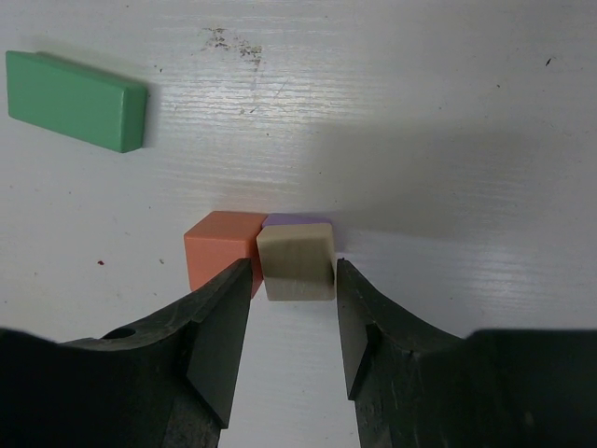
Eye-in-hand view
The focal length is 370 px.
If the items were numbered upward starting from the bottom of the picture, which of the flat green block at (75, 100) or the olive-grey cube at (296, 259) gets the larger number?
the flat green block
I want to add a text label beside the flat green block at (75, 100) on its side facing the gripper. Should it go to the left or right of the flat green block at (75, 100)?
right
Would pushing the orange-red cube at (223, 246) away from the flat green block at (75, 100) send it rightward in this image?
yes
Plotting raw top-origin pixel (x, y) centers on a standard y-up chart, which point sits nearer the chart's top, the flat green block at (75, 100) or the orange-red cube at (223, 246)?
the orange-red cube
